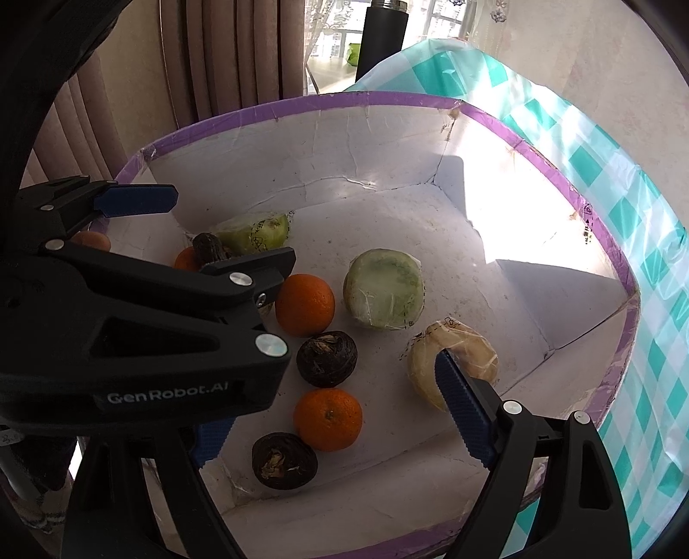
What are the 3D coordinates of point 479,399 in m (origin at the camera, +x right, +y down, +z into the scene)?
(0.046, 0.039, 0.077)

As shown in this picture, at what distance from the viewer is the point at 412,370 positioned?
159 millimetres

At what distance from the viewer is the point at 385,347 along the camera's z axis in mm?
192

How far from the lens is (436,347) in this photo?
0.163m

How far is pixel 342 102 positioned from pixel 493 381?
0.241 m

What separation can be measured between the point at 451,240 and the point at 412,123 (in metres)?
0.124

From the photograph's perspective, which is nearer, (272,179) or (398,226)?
(272,179)

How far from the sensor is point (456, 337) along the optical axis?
0.547ft

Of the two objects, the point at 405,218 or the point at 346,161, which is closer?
the point at 346,161

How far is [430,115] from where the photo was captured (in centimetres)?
21.0

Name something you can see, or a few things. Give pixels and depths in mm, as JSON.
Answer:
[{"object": "yellowish wrapped fruit", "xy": [473, 350], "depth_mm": 159}, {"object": "glossy round orange", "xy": [305, 304], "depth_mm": 169}]

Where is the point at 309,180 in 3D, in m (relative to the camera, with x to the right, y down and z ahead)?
(-0.036, -0.101, 0.239)

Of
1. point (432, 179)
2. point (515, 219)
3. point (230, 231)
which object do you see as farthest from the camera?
point (432, 179)

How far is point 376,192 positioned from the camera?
27.9 cm

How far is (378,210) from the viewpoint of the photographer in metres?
0.265

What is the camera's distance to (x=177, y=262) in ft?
0.599

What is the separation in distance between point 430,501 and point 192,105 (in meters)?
0.834

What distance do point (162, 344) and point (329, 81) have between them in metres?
0.646
